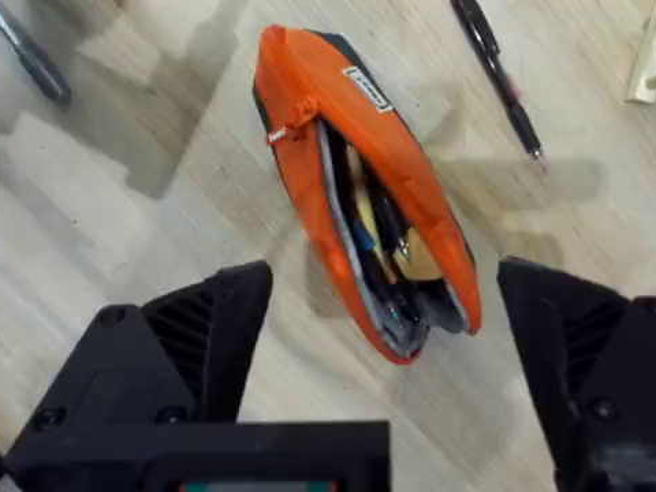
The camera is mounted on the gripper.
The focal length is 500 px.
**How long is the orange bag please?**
21.3cm

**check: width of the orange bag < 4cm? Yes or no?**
no

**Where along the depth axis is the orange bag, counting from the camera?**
26.8cm

